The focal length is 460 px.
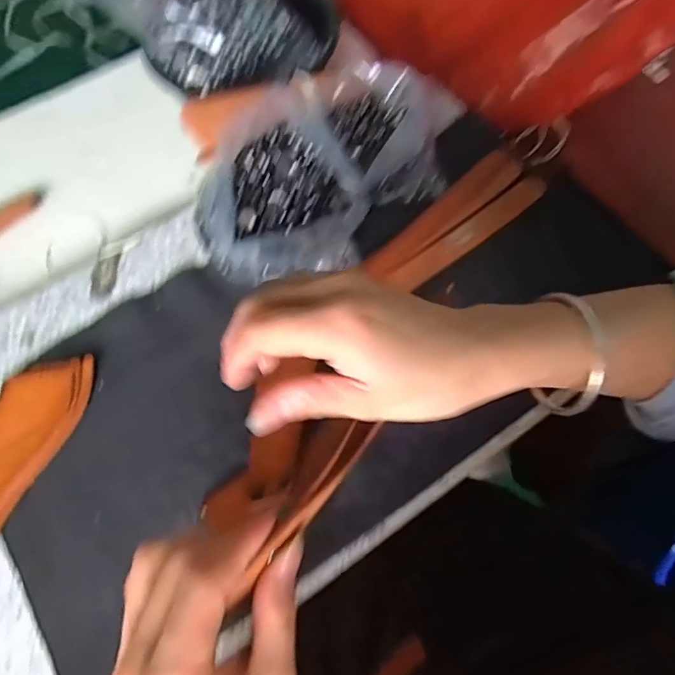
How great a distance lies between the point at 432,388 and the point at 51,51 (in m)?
2.042

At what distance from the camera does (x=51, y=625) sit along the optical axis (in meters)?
0.276

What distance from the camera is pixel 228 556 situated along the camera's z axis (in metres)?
0.176

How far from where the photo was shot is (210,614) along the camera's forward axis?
161mm

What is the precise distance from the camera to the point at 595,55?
0.421m

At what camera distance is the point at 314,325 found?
0.588ft

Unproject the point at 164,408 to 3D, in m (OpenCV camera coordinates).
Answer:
(-0.123, 0.050, 0.327)

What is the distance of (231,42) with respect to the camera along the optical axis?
14.54 inches

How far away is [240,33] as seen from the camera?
1.214 ft

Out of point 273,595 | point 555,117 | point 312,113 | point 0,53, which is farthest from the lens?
point 0,53

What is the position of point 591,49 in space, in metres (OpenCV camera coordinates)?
(0.226, -0.256, 0.413)

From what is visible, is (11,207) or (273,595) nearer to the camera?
(273,595)

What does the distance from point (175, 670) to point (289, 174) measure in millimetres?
298

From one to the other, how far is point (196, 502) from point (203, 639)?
15.0 centimetres

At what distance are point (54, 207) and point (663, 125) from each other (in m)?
0.603

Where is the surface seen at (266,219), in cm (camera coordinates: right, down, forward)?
(-5.0, -8.4, 33.0)

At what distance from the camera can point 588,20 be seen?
0.380 metres

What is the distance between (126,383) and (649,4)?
1.673 feet

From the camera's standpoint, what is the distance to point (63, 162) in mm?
424

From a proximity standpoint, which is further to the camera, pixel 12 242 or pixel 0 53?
pixel 0 53

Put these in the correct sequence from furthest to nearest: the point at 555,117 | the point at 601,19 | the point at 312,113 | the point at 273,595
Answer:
1. the point at 555,117
2. the point at 601,19
3. the point at 312,113
4. the point at 273,595

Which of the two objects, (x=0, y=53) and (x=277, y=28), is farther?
(x=0, y=53)

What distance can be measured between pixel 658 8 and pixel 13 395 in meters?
0.585
